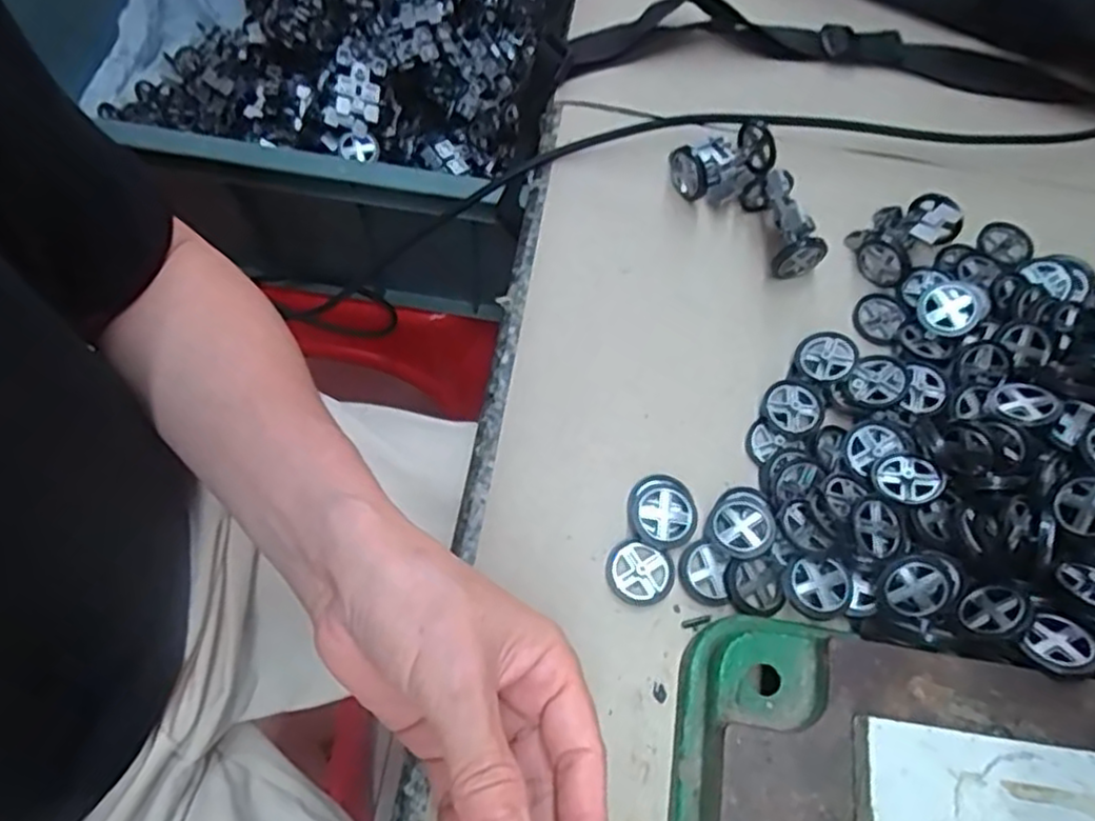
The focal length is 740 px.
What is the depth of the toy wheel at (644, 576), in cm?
31.0
